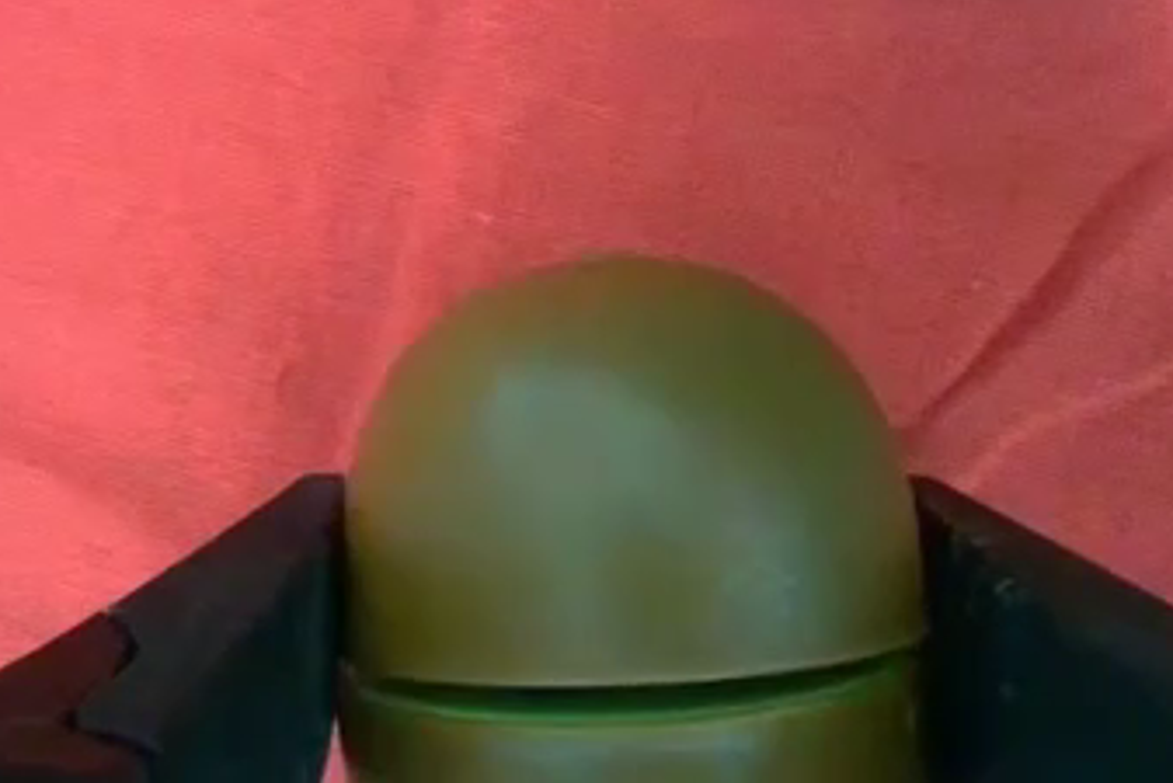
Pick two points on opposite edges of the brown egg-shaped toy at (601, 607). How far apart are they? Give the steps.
Actual size ≈ 4.5 cm
Edge pixels: (346, 607), (920, 607)
Apparent size = 920 − 346 = 574 px
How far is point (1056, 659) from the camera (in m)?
0.07
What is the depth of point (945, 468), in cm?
11.5
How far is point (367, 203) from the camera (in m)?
0.12
